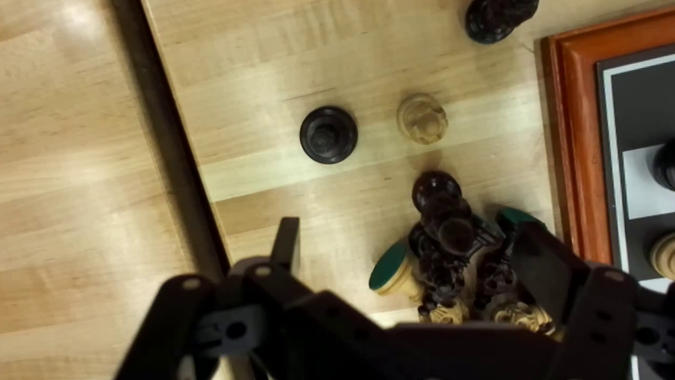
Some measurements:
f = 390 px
the surface at column 291, row 127 depth ... 0.252 m
further back: the surface at column 457, row 321 or the surface at column 166, row 113 ... the surface at column 166, row 113
real distance the surface at column 123, row 326 to the surface at column 636, row 199 ... 0.357 m
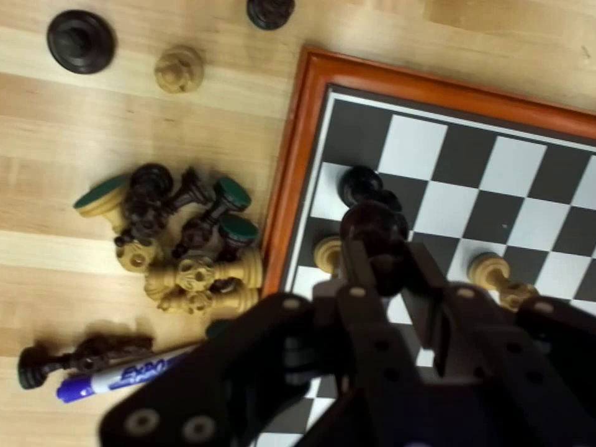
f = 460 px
the surface at column 18, row 40 depth ... 0.270 m
real distance the surface at column 448, row 161 to the surface at column 380, row 34 ... 0.098 m
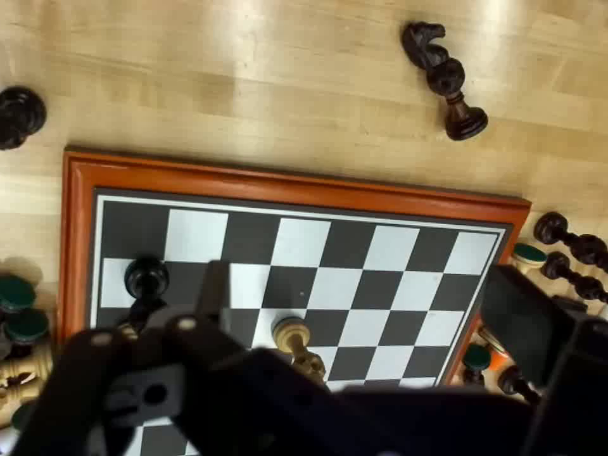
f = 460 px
the surface at column 465, row 374 depth ... 0.490 m
real distance the surface at column 291, row 316 to the surface at column 470, row 380 ... 0.233 m
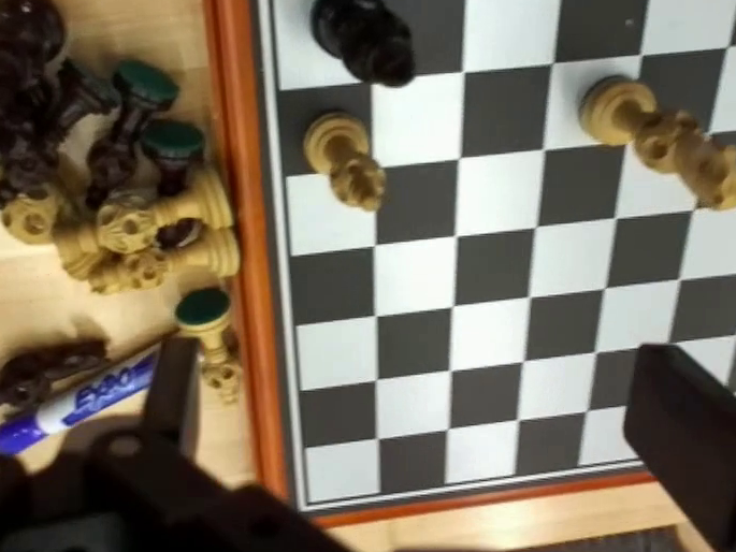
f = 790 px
the surface at column 242, row 264 depth ... 0.363 m
real distance the surface at column 242, row 264 to the surface at column 485, row 147 ... 0.122 m
